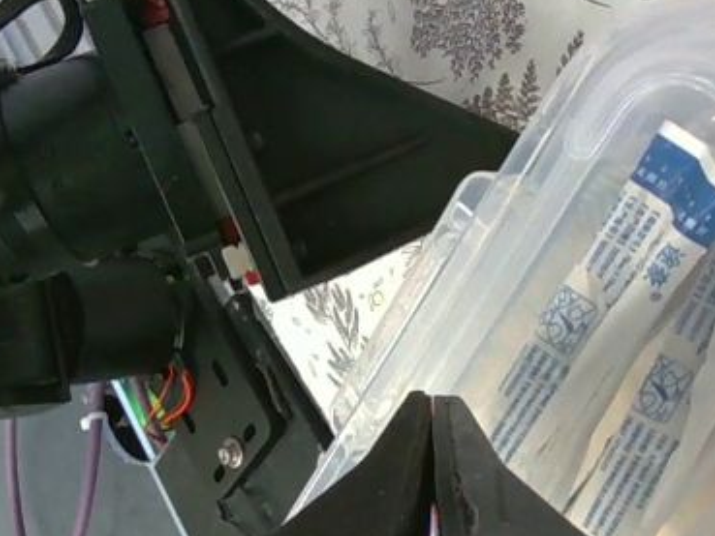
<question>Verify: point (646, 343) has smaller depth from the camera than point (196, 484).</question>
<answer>yes</answer>
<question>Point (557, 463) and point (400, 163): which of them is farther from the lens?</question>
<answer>point (400, 163)</answer>
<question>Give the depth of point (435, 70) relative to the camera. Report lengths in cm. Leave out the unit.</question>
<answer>33.0</answer>
